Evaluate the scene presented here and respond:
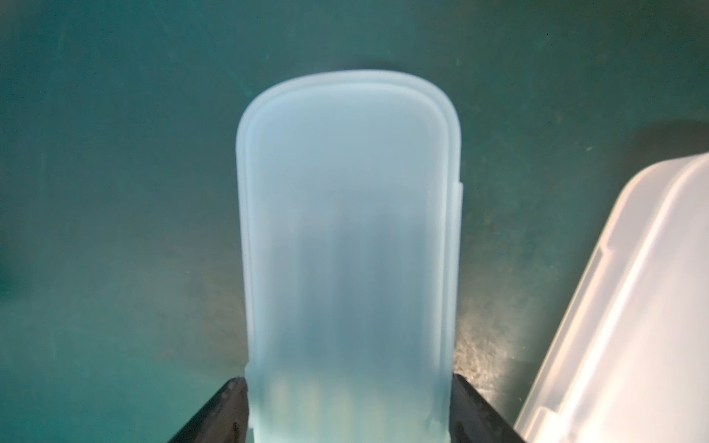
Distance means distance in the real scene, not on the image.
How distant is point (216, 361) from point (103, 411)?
0.232 feet

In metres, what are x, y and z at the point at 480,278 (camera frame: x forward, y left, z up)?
(0.098, -0.051, -0.017)

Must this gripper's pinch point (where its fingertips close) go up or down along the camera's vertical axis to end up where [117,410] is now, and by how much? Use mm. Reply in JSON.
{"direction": "down", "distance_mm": 33}

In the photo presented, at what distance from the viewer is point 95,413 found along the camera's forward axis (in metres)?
0.125

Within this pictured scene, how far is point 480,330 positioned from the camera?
0.329ft

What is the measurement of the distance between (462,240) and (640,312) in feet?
0.204

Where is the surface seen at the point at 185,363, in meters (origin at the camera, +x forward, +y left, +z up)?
(0.116, 0.078, -0.057)

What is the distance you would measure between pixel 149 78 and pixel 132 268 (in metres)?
0.076

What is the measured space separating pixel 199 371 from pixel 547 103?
177mm

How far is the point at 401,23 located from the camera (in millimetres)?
88

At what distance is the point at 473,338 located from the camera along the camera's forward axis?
0.331ft

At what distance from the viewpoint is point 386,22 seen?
3.49 inches

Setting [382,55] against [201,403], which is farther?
[201,403]

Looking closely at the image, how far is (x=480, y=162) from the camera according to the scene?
92 millimetres

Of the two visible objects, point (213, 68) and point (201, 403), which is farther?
point (201, 403)

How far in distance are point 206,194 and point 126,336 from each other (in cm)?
7.7

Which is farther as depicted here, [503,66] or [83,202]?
[83,202]

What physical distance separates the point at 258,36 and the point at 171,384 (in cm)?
14.8

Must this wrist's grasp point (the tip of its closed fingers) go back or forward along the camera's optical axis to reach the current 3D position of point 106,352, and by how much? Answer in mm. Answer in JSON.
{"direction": "forward", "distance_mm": 24}

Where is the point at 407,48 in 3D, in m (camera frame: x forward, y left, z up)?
(0.089, -0.020, 0.062)

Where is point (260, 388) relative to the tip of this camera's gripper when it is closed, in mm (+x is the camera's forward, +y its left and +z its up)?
(5, 37, -9)

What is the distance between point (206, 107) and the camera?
98mm

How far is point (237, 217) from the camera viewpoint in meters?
0.103

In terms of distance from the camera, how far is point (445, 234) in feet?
0.311

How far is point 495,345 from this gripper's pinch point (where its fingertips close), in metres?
0.059
